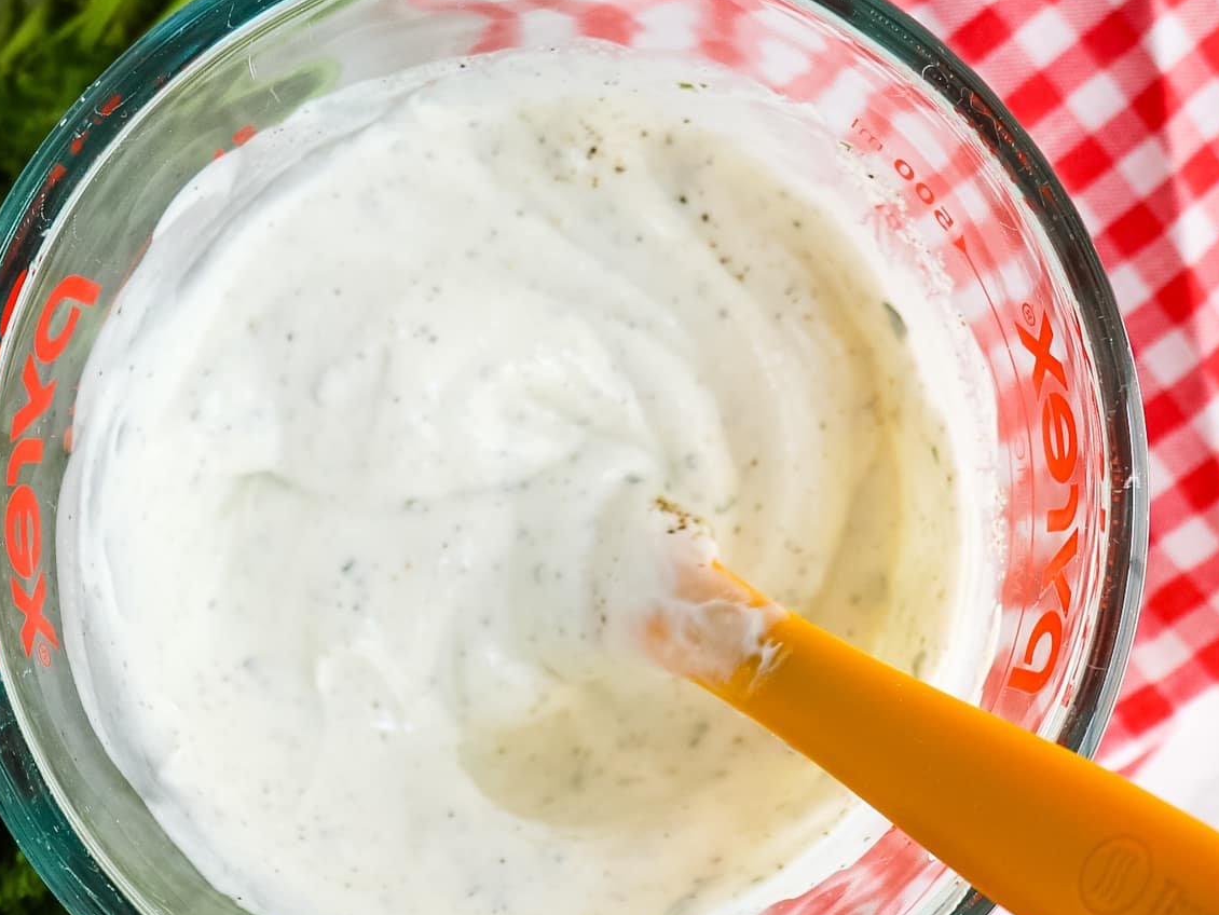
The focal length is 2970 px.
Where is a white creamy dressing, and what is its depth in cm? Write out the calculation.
Pixel: (496, 510)
Edge pixels: (218, 889), (775, 107)
Size in the image = sqrt((775 - 218)**2 + (889 - 107)**2) = 960 px
Physical size ~ 10.8 cm
Distance from the camera = focal length * physical size / size in the image = 2970 * 10.8 / 960 = 33.4 cm
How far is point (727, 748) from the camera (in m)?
0.338
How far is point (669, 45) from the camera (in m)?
0.335
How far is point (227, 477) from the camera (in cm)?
33.7
